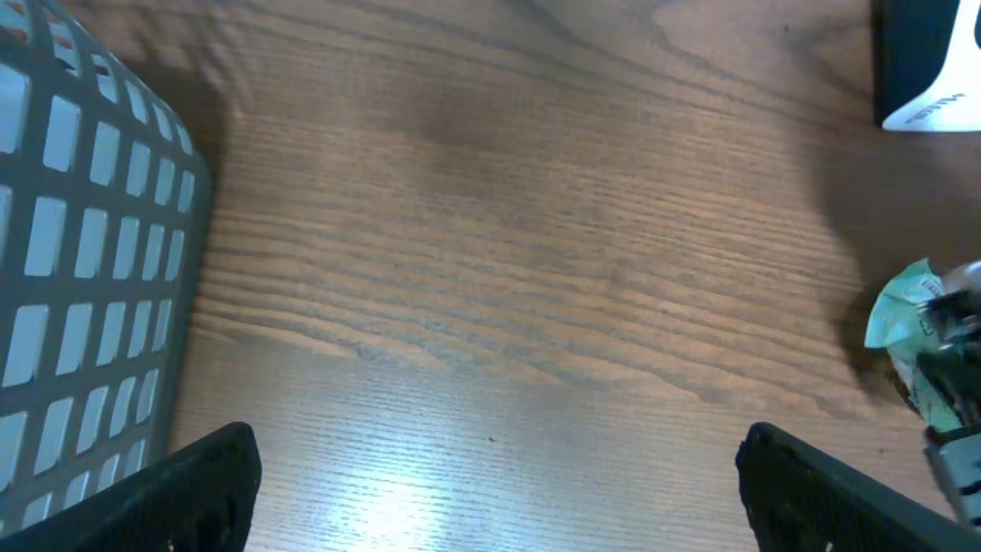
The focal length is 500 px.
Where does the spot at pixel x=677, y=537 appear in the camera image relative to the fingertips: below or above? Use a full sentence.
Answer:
In the camera image, the spot at pixel x=677, y=537 is below the fingertips.
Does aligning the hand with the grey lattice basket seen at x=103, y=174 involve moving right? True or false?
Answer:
False
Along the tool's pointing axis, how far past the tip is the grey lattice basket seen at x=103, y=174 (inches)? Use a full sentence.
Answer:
Ignoring sideways offset, the grey lattice basket seen at x=103, y=174 is ahead of the fingertips along the gripper's pointing direction by 4.5 in.
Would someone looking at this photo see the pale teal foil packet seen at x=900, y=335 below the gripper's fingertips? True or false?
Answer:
False.
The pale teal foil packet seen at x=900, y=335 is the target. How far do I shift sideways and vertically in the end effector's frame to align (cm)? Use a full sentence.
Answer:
In the gripper's own frame, pointing the fingers straight at the pale teal foil packet seen at x=900, y=335 calls for a shift of 25.0 cm right and 9.3 cm down.
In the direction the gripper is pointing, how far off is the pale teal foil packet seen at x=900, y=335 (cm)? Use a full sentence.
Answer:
The axial distance from the jaws to the pale teal foil packet seen at x=900, y=335 is 18.6 cm.
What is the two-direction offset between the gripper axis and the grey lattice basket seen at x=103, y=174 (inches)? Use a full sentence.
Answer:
Aligning the claw with the grey lattice basket seen at x=103, y=174 in the gripper's own frame takes 5.8 in left and 1.0 in up.
